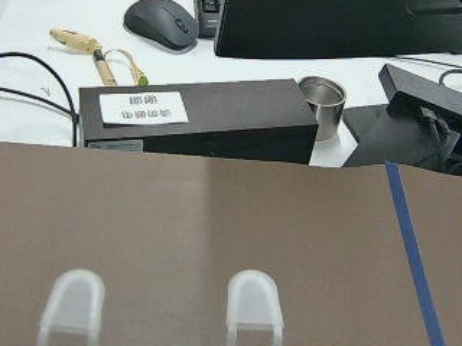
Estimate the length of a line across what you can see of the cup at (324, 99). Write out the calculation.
Physical size ~ 6.6 cm
Endpoints: (317, 76), (336, 132)
Size in pixels = sqrt((336 - 317)**2 + (132 - 76)**2) = 59 px
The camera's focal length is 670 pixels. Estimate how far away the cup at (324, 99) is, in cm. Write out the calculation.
Depth = focal length * physical size / size in pixels = 670 * 6.6 / 59 = 74.9 cm
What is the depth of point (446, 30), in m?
0.658
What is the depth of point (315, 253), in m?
0.475
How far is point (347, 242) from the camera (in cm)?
48.7
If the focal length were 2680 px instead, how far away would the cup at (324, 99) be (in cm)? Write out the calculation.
Depth = focal length * physical size / size in pixels = 2680 * 6.6 / 59 = 299.8 cm
